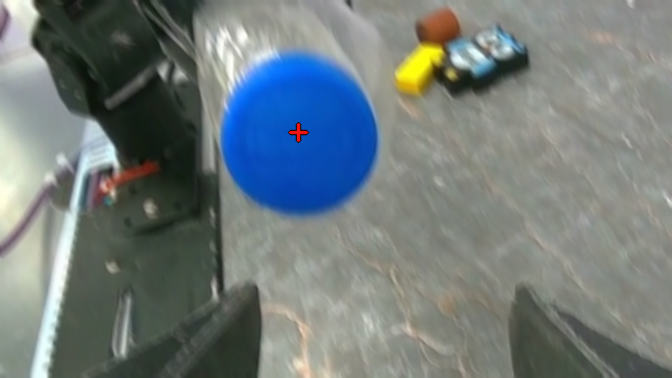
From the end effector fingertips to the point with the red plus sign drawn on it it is 4.9 centimeters.
